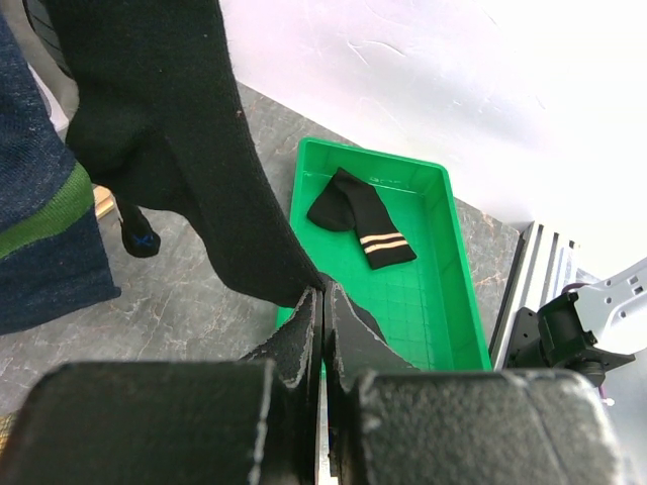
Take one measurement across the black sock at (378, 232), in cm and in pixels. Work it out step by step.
Physical size ~ 17.3 cm
Edge pixels: (325, 190), (413, 259)
Size in the image = sqrt((413 - 325)**2 + (259 - 190)**2) = 112 px
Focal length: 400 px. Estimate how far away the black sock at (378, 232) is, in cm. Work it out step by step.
Distance from the camera = focal length * physical size / size in the image = 400 * 17.3 / 112 = 61.8 cm
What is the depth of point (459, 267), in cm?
53.8
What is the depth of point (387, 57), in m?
0.653
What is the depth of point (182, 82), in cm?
13.7
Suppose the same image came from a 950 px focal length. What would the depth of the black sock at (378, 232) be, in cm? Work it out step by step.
Distance from the camera = focal length * physical size / size in the image = 950 * 17.3 / 112 = 146.7 cm
